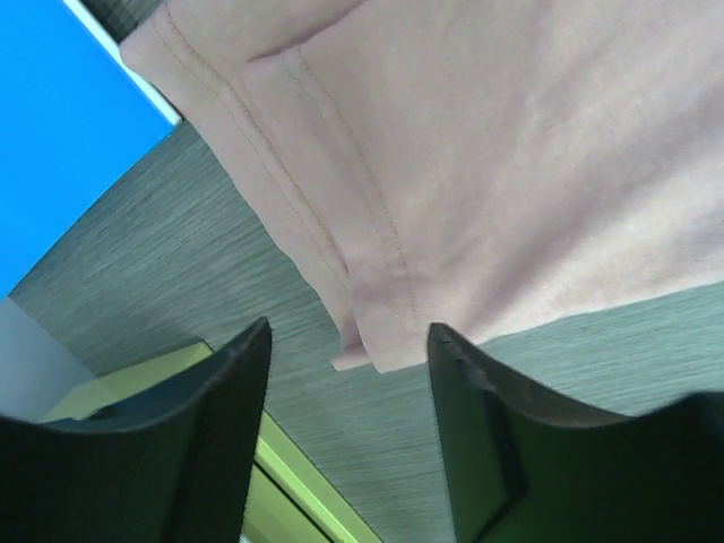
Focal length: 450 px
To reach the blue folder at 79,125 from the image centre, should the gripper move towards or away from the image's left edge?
towards
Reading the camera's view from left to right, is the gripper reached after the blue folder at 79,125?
yes
